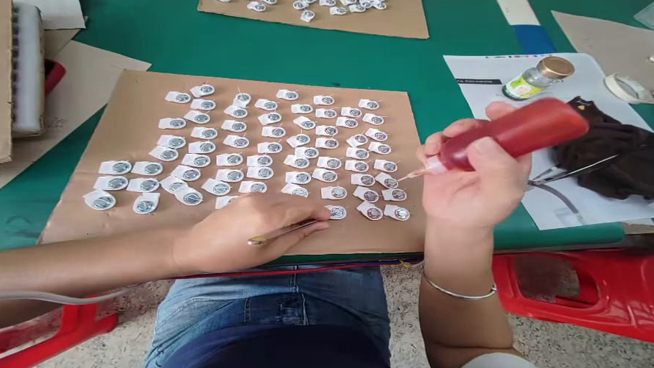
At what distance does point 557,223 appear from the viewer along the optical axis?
0.338 m

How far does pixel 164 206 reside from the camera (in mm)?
231

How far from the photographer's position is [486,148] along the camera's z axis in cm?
15.2

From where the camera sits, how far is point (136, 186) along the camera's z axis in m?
0.230

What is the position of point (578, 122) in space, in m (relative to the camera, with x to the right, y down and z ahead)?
(0.141, -0.047, 0.141)

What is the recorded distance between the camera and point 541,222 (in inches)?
13.16

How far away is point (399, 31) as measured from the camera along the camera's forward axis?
16.73 inches

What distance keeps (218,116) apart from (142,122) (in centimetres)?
9.1

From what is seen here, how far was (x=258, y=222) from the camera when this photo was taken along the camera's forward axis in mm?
149

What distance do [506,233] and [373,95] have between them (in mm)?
322

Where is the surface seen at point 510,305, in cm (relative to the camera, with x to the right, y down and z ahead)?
(69.6, 61.5, 96.8)

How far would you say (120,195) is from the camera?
0.225 metres

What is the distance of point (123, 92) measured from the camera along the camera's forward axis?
0.883ft

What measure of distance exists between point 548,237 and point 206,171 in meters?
0.465

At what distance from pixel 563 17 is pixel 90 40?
0.909m

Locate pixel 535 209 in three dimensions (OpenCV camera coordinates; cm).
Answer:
(28.6, 4.6, 34.5)

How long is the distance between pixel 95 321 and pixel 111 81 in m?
0.987
